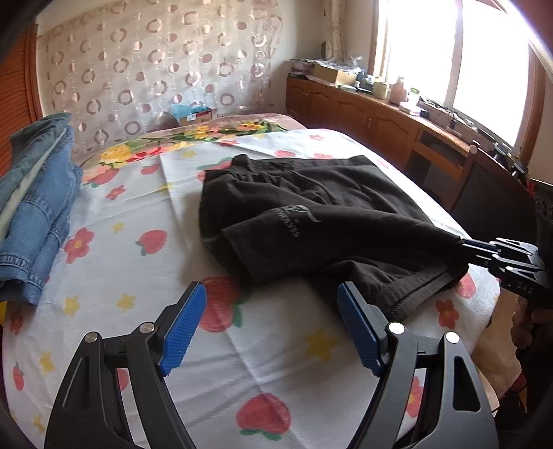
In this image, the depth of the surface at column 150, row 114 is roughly 1.502 meters.
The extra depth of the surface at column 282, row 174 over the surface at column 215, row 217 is 0.056 meters.
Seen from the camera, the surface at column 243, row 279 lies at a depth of 0.179 meters.
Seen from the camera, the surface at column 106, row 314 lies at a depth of 0.140 meters.
